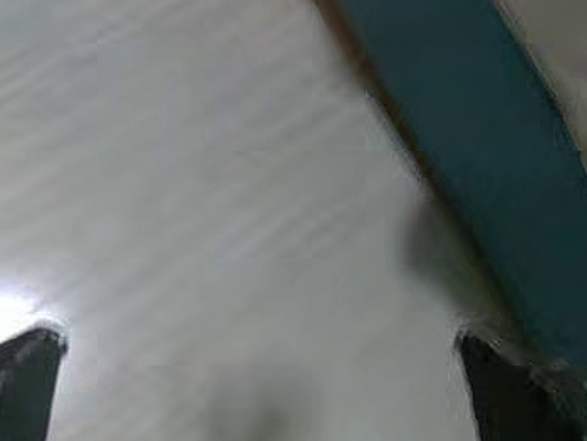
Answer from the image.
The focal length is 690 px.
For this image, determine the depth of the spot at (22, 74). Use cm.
65.7 centimetres
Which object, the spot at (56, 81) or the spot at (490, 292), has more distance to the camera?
The spot at (490, 292)
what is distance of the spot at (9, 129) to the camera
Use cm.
63.8 centimetres
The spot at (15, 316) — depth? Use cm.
61.0 centimetres
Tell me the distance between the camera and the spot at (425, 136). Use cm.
84.5 centimetres
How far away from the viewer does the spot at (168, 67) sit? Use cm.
75.0 centimetres
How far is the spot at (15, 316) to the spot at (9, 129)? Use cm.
18.1 centimetres
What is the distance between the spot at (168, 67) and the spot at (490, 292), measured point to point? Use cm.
50.6 centimetres
